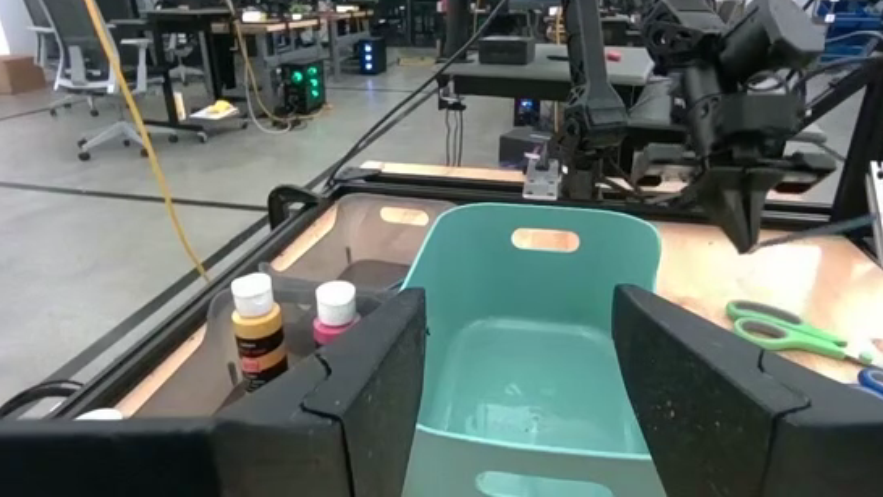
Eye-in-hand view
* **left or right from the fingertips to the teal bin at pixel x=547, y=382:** Right
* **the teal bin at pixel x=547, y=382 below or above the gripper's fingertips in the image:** Below
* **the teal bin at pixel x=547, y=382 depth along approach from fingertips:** 10 inches
